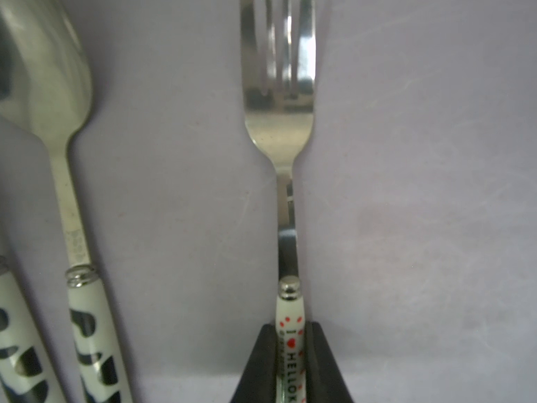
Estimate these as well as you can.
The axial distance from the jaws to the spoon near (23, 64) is 1.3 cm.
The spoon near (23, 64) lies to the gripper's left.
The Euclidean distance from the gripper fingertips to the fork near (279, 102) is 8.4 cm.
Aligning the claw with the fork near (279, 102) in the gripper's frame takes 0.4 cm to the left and 8.1 cm up.
